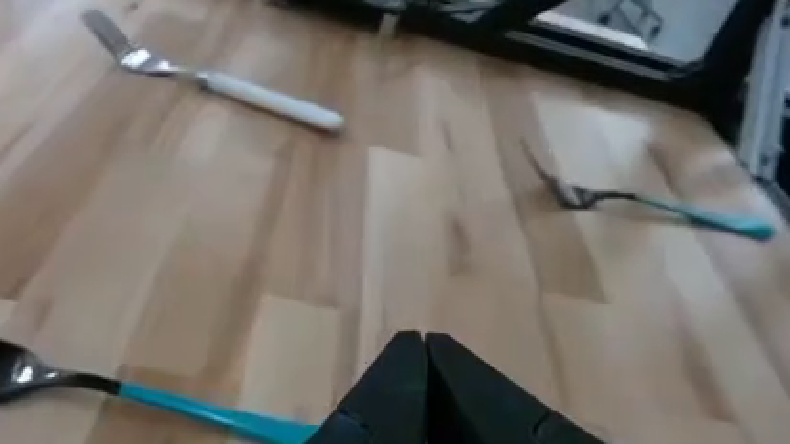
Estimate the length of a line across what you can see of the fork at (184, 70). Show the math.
Actual size ≈ 16.7 cm
Edges: (88, 30), (321, 129)
Size in the image = √((321 − 88)² + (129 − 30)²) = 253 px
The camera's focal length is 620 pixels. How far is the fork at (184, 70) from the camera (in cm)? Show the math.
Distance = focal length × actual size ÷ size in the image = 620 × 16.7 ÷ 253 = 40.9 cm
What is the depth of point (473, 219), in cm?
35.1
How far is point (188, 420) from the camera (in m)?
0.214
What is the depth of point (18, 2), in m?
0.401
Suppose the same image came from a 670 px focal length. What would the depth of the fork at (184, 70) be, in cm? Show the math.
Distance = focal length × actual size ÷ size in the image = 670 × 16.7 ÷ 253 = 44.2 cm
